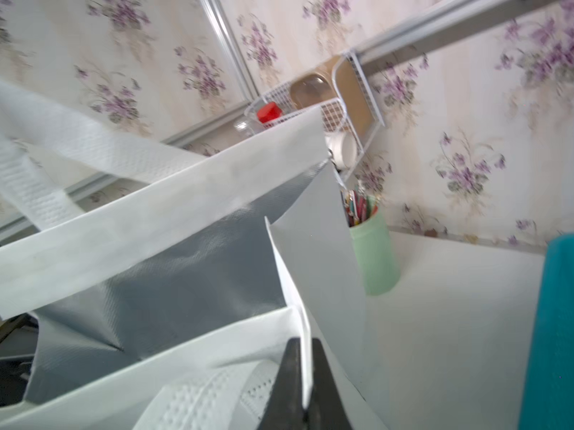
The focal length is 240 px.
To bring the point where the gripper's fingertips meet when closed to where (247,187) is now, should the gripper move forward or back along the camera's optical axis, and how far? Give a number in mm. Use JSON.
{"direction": "forward", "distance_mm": 46}

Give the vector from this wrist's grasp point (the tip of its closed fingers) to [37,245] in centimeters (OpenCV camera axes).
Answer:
(-11.8, -3.7, 2.0)

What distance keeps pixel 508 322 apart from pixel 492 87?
333mm

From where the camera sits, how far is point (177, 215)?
0.423 ft

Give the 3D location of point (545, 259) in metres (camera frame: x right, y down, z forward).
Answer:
(0.313, 0.050, 0.274)

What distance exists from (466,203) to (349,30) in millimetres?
402

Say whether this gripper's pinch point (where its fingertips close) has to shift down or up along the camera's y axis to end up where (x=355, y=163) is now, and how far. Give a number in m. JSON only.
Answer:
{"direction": "up", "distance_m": 0.140}

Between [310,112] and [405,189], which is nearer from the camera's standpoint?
[310,112]

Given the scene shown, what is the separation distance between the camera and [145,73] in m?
0.598

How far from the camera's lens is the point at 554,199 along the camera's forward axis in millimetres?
372

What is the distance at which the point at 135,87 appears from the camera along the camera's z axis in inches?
23.26

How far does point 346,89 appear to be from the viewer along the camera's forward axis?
426mm

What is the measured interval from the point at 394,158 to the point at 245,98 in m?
0.473

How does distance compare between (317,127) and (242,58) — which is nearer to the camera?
(317,127)

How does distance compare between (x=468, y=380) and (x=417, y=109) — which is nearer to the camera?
(x=468, y=380)

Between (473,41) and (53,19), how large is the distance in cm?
76.8

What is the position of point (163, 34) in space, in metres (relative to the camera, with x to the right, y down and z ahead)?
(-0.304, -0.416, 0.611)

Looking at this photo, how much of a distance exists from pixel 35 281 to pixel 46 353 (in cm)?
6.6

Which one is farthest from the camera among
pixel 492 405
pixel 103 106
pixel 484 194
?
pixel 103 106

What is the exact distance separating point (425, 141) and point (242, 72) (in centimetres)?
53.4

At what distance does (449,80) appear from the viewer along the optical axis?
0.397m

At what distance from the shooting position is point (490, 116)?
0.382 meters

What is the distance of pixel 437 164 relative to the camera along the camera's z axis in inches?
18.94

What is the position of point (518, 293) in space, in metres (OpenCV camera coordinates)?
(0.358, 0.113, 0.352)

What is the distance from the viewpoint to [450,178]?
47.6 cm

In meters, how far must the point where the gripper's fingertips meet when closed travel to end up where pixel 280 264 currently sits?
0.035

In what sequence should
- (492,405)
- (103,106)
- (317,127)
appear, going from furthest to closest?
1. (103,106)
2. (492,405)
3. (317,127)
